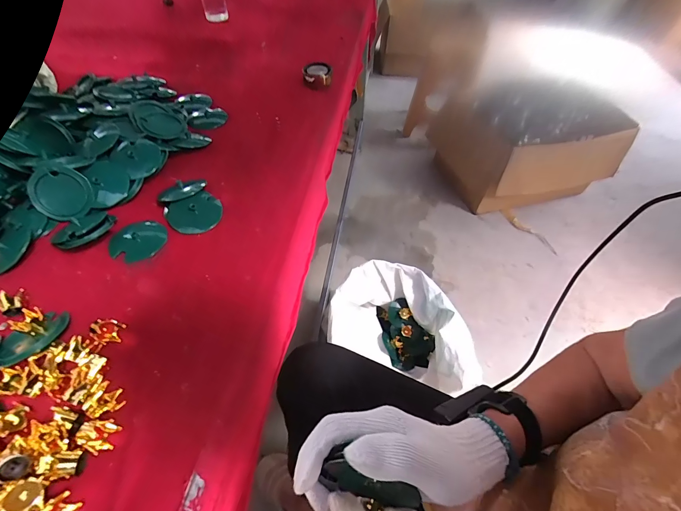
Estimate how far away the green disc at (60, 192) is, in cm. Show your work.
Edge pixels: (27, 192), (94, 192)
Actual size ~ 9.7 cm
Size in pixels = 94 - 27 = 67 px
Focal length ~ 320 px
Distance = focal length * actual size / size in pixels = 320 * 9.7 / 67 = 46.3 cm
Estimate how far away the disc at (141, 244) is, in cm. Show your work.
Edge pixels: (108, 251), (167, 231)
Actual size ~ 8.8 cm
Size in pixels = sqrt((167 - 108)**2 + (251 - 231)**2) = 62 px
Distance = focal length * actual size / size in pixels = 320 * 8.8 / 62 = 45.4 cm
